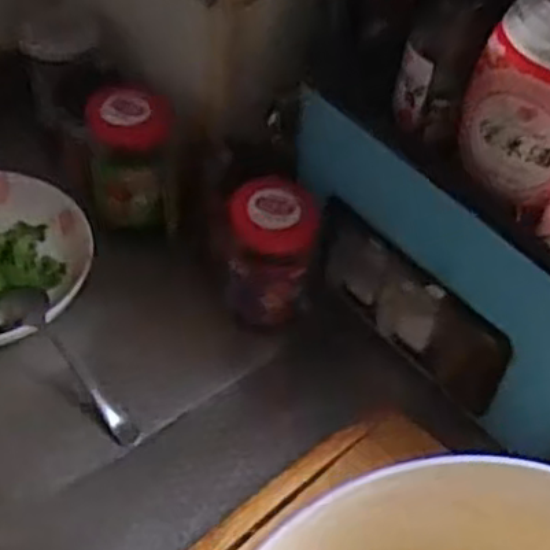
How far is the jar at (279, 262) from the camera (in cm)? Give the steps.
Opposite edges: (273, 175), (273, 328)
True span ≈ 12.0 cm
Apparent span = 328 − 175 = 153 px
Focal length ≈ 890 px
Distance = focal length × true span ÷ apparent span = 890 × 12.0 ÷ 153 = 69.8 cm
